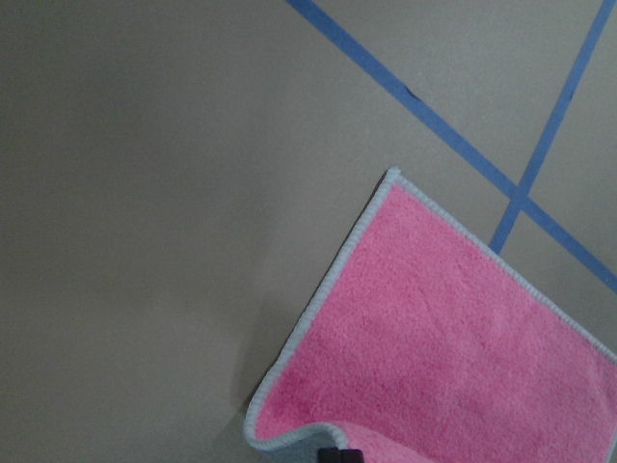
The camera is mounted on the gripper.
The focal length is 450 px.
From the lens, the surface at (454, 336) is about 0.260 m away.
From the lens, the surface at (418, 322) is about 0.252 m away.
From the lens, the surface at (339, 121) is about 0.237 m away.
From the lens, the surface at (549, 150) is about 0.289 m away.
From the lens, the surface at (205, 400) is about 0.211 m away.
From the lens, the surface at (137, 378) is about 0.200 m away.
